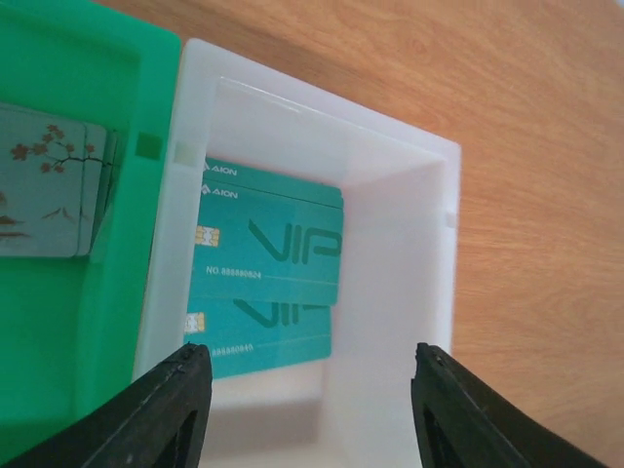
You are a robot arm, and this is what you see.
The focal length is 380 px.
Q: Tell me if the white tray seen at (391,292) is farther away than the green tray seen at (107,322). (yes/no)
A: yes
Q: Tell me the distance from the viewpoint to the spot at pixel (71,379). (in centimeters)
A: 15.3
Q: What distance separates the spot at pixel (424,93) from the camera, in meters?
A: 0.273
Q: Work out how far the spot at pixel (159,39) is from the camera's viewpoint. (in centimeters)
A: 10.6
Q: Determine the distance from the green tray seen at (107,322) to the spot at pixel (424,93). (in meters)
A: 0.253
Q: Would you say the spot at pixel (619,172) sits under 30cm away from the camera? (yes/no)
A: no
